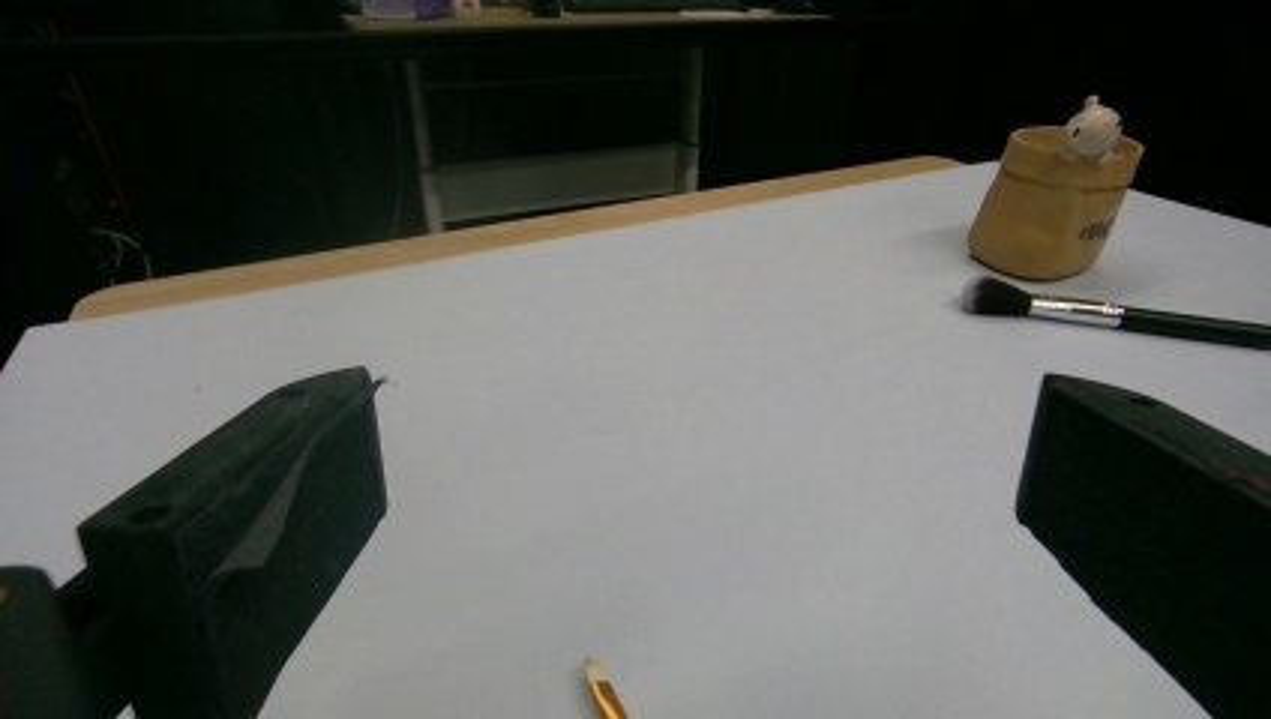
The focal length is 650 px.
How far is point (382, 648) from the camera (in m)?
0.185
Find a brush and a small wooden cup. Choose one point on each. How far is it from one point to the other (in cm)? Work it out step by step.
Brush: pixel (990, 295), depth ≈ 35.7 cm
Small wooden cup: pixel (1053, 202), depth ≈ 37.5 cm
Offset across the image ≈ 7.3 cm
Depth offset = 37.5 − 35.7 = 1.8 cm
Total distance = √(offset across the image² + depth offset²) = √(7.3² + 1.8²) = 7.5 cm
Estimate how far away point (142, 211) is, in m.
1.589
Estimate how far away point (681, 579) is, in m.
0.209
